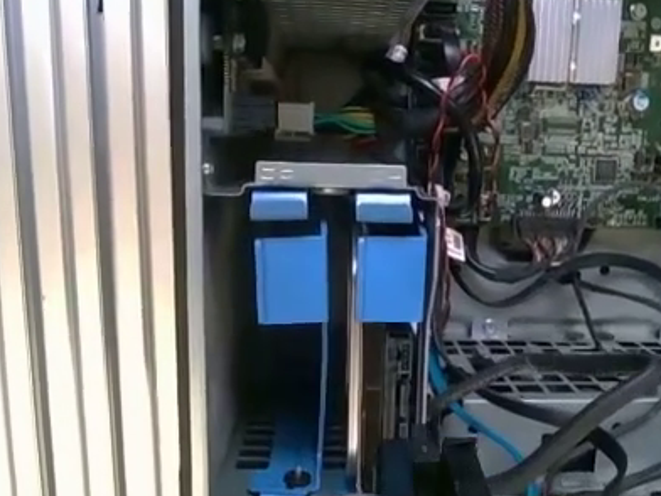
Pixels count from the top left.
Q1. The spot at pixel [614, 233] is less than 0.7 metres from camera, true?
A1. Yes.

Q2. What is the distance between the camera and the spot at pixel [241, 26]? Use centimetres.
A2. 20.9 centimetres.

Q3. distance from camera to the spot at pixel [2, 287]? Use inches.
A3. 13.9 inches.

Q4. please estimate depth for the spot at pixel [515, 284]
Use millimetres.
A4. 349 millimetres.

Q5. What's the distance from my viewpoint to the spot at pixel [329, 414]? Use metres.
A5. 0.249 metres.

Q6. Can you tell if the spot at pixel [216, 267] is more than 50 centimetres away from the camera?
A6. No.

